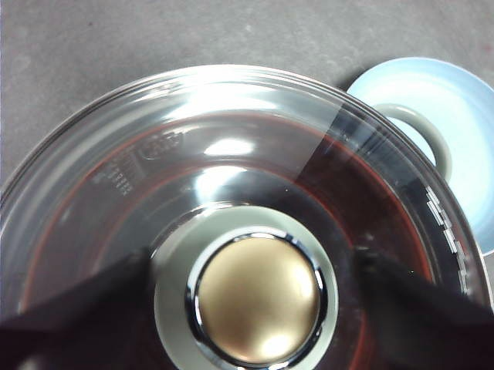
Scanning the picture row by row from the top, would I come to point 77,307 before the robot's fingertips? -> No
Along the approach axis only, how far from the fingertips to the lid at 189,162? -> 6.2 centimetres
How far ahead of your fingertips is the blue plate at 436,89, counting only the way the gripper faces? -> 27.6 centimetres
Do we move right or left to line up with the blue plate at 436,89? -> Right
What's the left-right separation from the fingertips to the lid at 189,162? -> Left 3.3 centimetres
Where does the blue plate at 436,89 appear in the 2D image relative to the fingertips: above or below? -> Above
